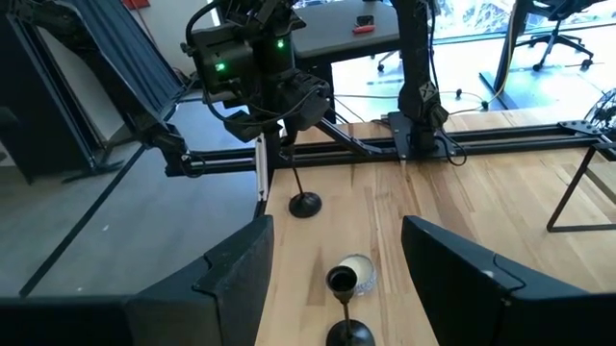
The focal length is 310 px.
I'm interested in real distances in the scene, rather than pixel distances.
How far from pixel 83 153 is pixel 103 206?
64.7 cm

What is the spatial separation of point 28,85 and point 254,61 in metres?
2.643

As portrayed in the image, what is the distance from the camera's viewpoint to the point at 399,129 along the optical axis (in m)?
0.808

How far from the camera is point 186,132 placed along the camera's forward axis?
2.904m

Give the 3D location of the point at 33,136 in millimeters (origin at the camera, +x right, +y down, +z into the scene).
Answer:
(-2174, -291, 2384)

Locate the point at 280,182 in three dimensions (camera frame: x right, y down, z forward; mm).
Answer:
(-81, 18, 745)

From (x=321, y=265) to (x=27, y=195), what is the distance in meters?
2.878

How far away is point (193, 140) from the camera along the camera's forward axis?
2753mm

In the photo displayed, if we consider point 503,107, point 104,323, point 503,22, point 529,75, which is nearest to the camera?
point 104,323

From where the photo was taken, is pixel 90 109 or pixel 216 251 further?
pixel 90 109

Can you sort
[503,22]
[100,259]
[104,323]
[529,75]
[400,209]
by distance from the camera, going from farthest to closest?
1. [503,22]
2. [529,75]
3. [100,259]
4. [400,209]
5. [104,323]

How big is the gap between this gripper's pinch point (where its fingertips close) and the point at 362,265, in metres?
0.423

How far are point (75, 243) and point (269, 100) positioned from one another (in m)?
2.086

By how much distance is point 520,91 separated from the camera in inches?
104.73

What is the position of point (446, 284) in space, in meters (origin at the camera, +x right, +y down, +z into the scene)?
(0.033, 0.028, 0.079)

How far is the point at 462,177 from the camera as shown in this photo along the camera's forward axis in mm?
676

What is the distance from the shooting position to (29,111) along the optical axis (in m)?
2.270

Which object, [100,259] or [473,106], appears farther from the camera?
[473,106]

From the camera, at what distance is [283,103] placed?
0.457 m

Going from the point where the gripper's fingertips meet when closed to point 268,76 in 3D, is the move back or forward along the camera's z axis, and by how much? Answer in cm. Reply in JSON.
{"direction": "forward", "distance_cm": 32.9}

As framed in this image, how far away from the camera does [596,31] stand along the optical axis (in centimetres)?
328.2

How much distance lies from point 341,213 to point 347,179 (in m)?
0.108

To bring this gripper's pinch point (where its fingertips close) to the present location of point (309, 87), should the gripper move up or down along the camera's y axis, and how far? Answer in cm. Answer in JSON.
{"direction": "up", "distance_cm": 14.5}

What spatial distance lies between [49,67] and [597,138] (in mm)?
3050

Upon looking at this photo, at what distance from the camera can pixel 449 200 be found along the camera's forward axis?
62.9cm

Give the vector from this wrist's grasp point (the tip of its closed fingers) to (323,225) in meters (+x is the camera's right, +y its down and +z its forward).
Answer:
(0.008, 0.083, 0.514)
